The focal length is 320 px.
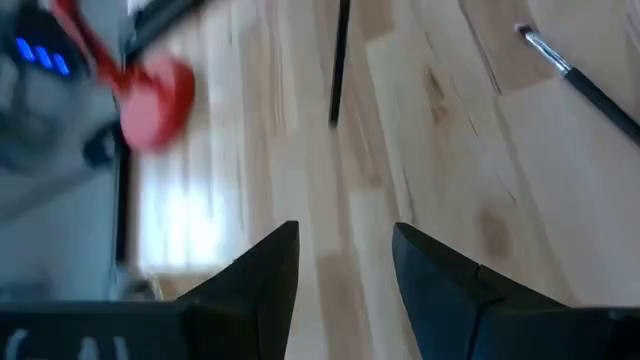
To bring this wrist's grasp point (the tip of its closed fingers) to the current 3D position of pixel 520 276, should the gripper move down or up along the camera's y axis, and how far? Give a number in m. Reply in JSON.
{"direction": "down", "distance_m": 0.044}

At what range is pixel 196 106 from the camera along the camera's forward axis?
1.456 ft

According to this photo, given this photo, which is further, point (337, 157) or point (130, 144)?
point (130, 144)

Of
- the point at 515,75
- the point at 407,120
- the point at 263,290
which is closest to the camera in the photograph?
the point at 263,290

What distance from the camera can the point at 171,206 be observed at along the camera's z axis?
1.417 feet

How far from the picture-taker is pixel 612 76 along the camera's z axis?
8.24 inches

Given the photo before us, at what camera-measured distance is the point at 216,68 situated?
1.432 feet

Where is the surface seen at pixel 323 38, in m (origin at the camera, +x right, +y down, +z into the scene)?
(0.001, -0.155, 0.346)

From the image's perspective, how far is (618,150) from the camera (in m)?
0.20

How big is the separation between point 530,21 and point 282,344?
28.2 cm

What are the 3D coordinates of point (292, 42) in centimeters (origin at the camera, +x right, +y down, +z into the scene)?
(-3.5, -16.1, 37.0)

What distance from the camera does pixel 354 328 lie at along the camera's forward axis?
0.27 meters

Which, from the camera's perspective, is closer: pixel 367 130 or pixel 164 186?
pixel 367 130

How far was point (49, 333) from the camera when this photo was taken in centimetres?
3.4

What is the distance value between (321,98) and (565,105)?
0.20 metres

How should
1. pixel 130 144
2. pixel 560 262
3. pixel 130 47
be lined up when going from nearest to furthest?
pixel 560 262
pixel 130 144
pixel 130 47

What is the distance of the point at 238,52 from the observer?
16.46 inches

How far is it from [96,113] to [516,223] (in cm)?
65.3

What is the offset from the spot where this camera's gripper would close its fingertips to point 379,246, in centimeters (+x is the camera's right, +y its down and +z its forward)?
(3.7, 3.4, 16.2)

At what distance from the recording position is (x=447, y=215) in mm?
247

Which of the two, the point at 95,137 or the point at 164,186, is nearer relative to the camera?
the point at 164,186

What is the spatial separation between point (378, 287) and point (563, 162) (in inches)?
6.31

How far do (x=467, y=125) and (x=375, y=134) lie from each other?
77 mm

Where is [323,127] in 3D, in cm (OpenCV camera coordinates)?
(0.1, -5.5, 32.5)

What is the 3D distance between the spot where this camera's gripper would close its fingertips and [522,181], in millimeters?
175

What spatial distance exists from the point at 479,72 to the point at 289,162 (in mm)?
192

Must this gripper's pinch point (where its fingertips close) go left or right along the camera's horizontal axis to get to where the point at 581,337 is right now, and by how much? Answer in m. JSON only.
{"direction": "right", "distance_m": 0.022}
